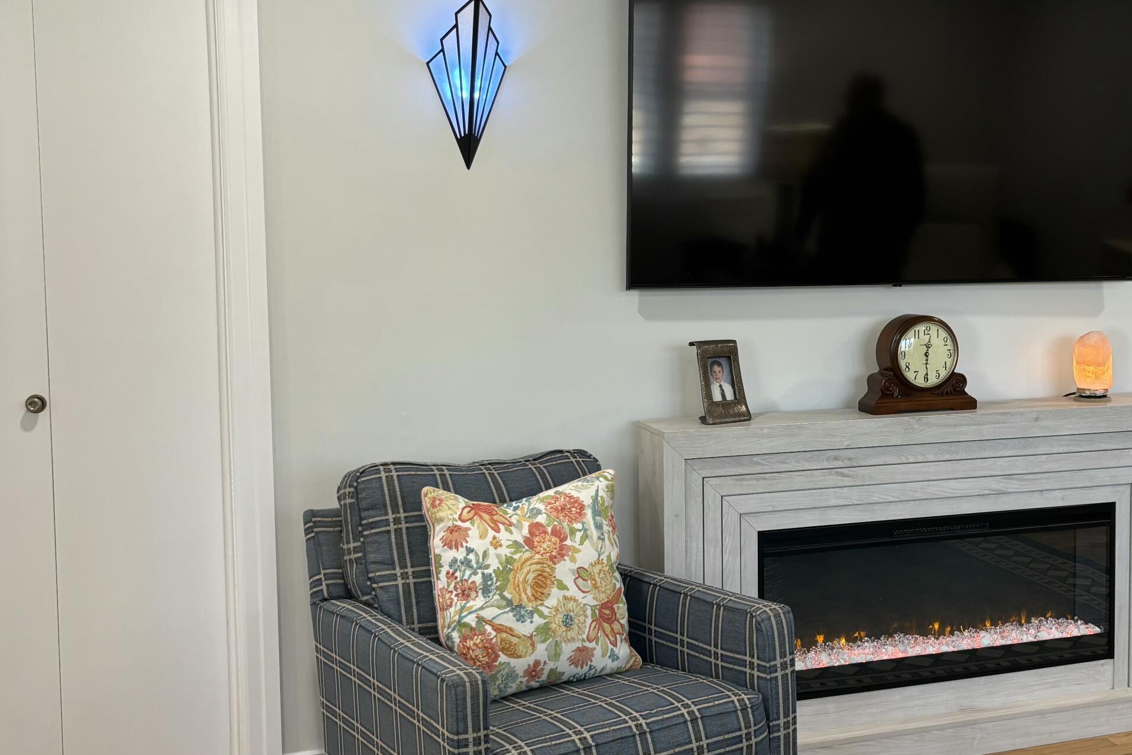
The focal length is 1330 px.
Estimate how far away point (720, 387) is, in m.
3.442
